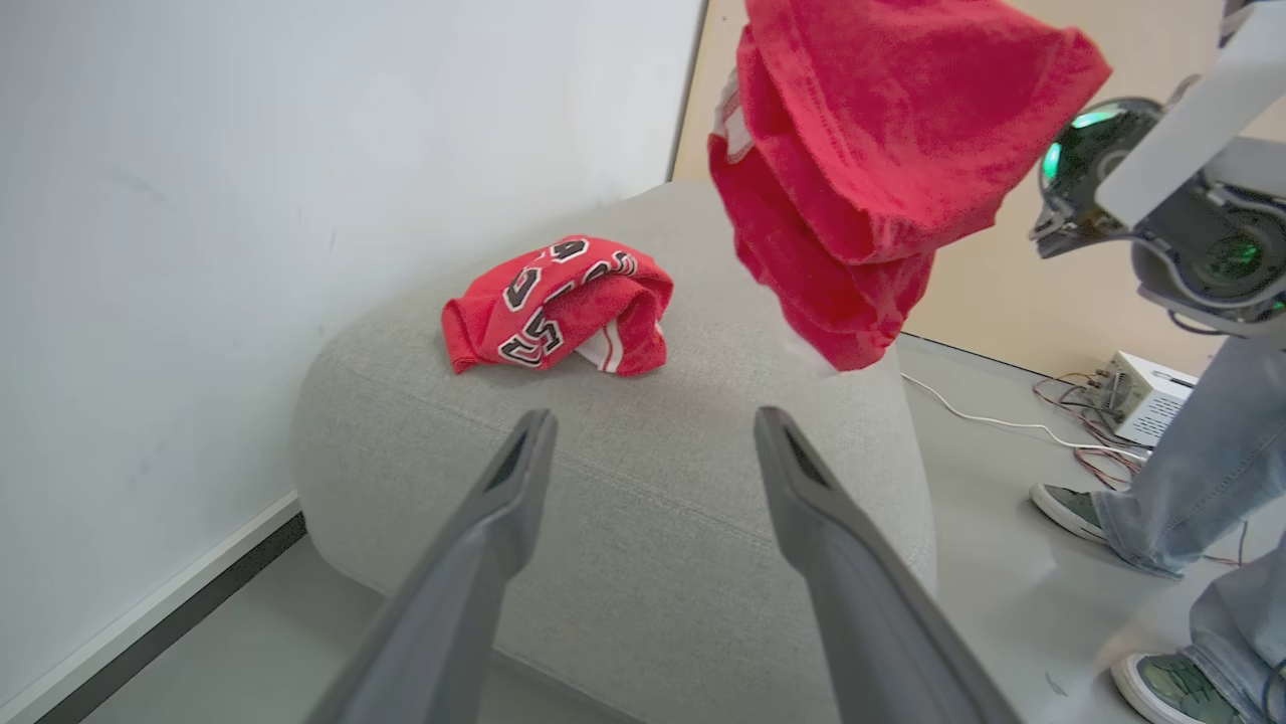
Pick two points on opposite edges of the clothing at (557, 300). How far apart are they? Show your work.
Actual span ≈ 9.2 cm
Edges: (556, 362), (558, 243)
Apparent span = sqrt((558 - 556)^2 + (362 - 243)^2) = 119 px
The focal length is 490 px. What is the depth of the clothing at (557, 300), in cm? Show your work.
Distance from the camera = focal length * actual span / apparent span = 490 * 9.2 / 119 = 37.9 cm
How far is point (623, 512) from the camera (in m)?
0.346
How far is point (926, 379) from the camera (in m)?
1.347
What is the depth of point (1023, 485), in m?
1.002
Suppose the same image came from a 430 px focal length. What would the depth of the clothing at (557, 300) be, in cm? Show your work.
Distance from the camera = focal length * actual span / apparent span = 430 * 9.2 / 119 = 33.2 cm
